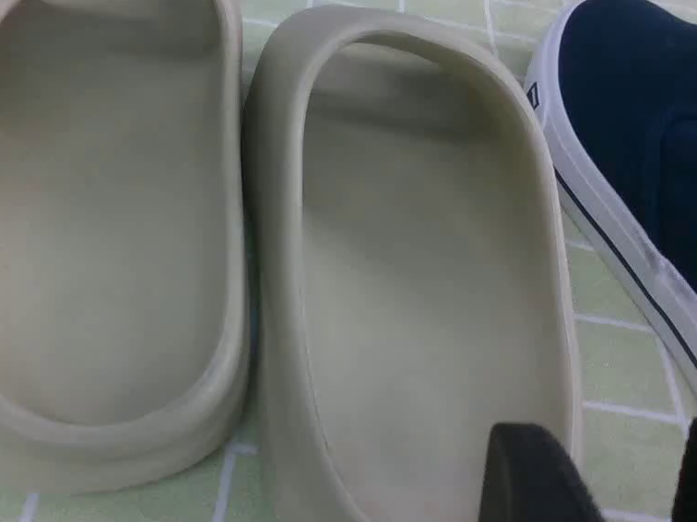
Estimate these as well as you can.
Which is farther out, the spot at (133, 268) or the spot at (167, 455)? I think the spot at (133, 268).
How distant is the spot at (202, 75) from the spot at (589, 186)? Close to 154 mm.
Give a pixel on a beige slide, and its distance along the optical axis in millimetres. (419, 292), 268 mm
